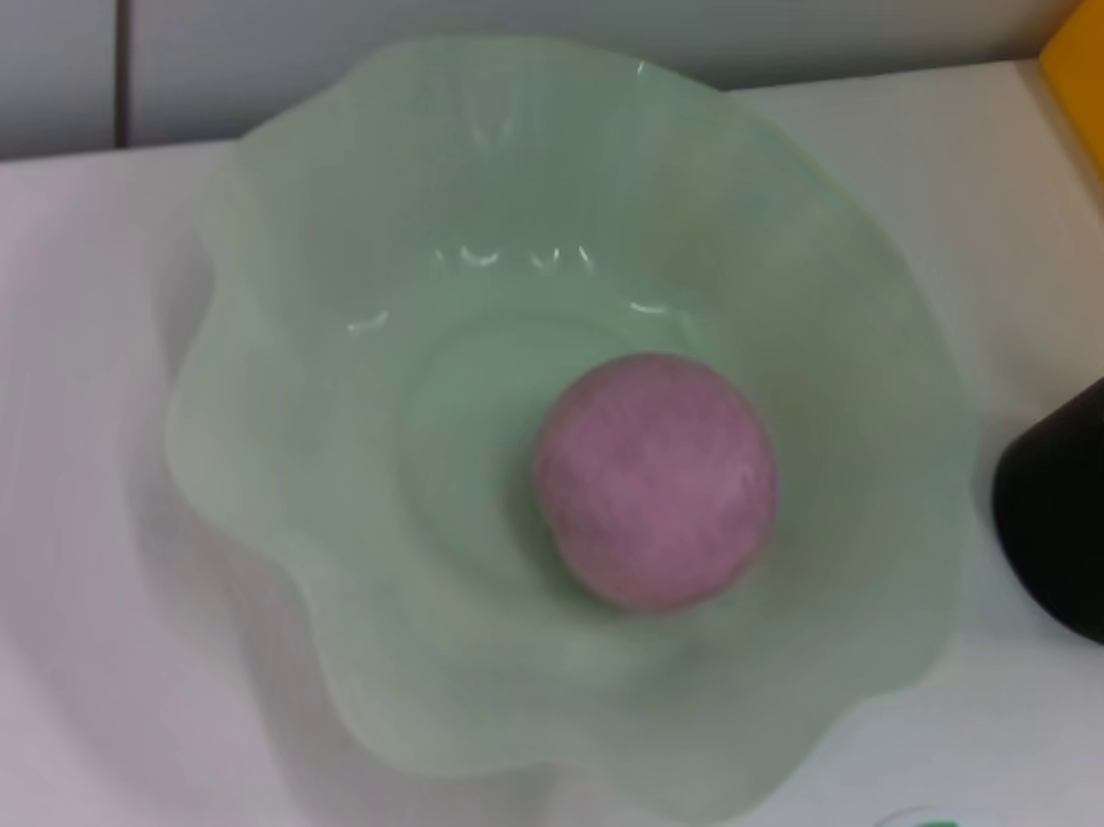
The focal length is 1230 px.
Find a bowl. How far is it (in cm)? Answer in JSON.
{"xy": [491, 216], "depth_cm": 37.3}
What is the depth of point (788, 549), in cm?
35.4
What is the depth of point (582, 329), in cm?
38.2
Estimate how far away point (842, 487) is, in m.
0.35
